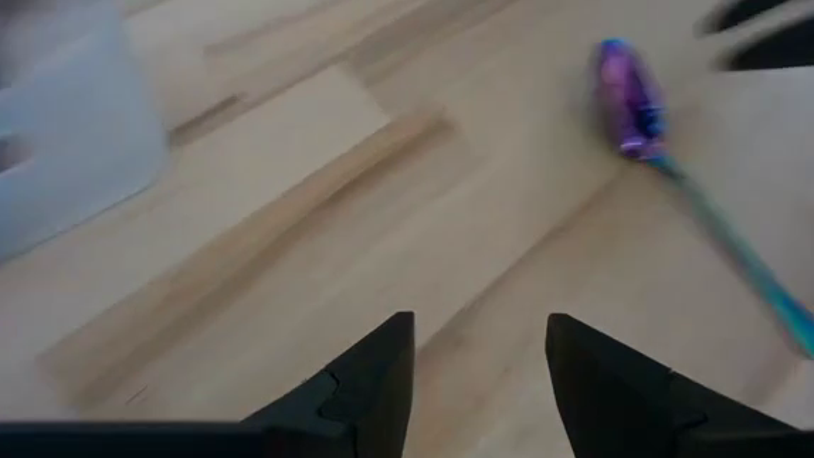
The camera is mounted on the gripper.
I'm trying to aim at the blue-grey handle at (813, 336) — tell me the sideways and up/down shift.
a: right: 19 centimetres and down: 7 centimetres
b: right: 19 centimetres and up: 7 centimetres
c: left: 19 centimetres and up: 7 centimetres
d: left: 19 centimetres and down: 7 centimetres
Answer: a
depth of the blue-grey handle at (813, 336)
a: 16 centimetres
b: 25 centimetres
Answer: b
